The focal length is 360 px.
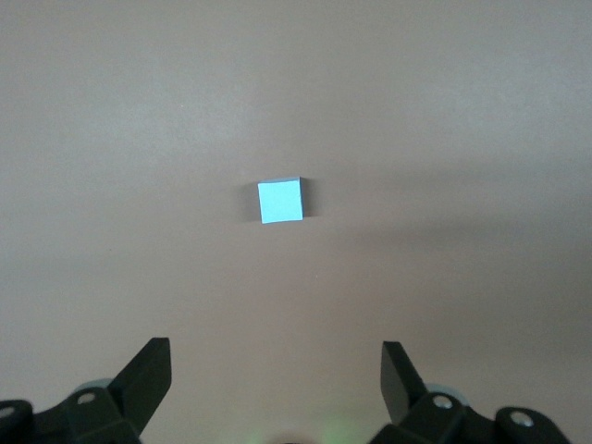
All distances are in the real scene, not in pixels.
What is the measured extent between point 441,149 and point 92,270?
615mm

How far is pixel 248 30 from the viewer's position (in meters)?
0.53

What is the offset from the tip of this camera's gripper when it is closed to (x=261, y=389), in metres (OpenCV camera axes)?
(-0.058, 0.238, 0.489)

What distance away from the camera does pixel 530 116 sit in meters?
0.55

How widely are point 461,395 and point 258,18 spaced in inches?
28.54

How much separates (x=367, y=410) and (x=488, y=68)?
612mm

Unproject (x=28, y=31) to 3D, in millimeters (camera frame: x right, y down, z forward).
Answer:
(-407, -292, 537)

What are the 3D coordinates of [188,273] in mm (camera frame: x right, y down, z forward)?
(-189, 81, 610)

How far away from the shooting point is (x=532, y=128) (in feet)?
1.82

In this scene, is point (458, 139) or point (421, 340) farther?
point (421, 340)

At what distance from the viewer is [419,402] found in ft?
0.36

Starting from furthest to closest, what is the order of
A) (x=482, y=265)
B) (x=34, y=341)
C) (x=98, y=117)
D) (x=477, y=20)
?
(x=34, y=341), (x=482, y=265), (x=98, y=117), (x=477, y=20)

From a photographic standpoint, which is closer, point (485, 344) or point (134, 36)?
point (134, 36)

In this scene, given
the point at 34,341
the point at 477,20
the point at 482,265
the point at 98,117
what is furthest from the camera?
the point at 34,341

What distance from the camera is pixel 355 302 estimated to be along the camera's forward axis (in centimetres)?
61.6

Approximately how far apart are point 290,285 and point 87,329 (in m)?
0.37

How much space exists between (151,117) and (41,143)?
0.609 feet

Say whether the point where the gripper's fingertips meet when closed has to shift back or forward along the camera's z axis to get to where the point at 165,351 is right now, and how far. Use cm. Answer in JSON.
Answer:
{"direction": "back", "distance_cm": 1.9}

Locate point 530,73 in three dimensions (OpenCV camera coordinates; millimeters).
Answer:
(351, -231, 538)

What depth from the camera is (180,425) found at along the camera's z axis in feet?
2.20

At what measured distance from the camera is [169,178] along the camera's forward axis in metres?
0.58

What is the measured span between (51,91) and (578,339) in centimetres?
96.7

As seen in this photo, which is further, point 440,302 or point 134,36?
point 440,302

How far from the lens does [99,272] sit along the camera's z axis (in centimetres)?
61.2

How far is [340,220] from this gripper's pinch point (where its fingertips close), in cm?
43.7

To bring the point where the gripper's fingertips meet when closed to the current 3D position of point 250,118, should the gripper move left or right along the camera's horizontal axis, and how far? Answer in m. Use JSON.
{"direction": "left", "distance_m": 0.066}

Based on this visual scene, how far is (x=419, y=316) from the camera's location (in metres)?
0.62
